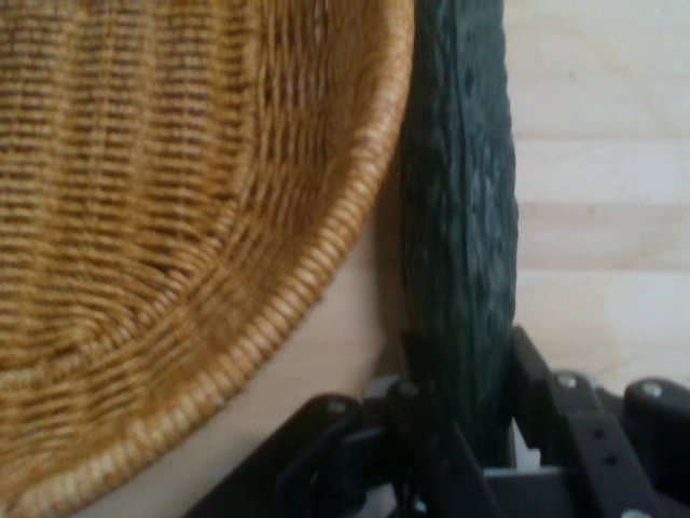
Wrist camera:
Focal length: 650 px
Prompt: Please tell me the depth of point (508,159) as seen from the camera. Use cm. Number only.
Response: 17.7

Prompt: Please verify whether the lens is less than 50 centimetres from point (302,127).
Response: Yep.

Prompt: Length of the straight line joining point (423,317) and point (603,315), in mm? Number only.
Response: 75

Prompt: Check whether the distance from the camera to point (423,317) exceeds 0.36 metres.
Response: Nope.

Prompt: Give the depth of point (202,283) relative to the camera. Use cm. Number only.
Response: 20.6

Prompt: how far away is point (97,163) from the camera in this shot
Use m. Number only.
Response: 0.218

